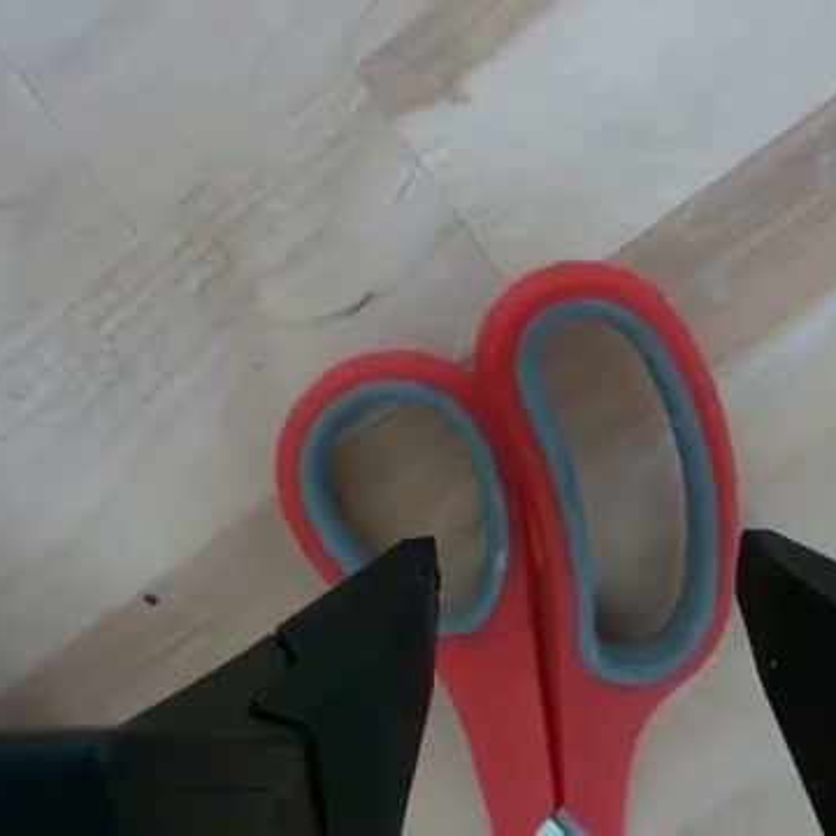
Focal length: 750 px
Is the scissors at [558, 693] higher or lower than the gripper's aim point in the wrist camera, and by what distance?
down 2.7 centimetres
From this vantage point, how far off is the scissors at [558, 693]?
roughly 12.2 centimetres
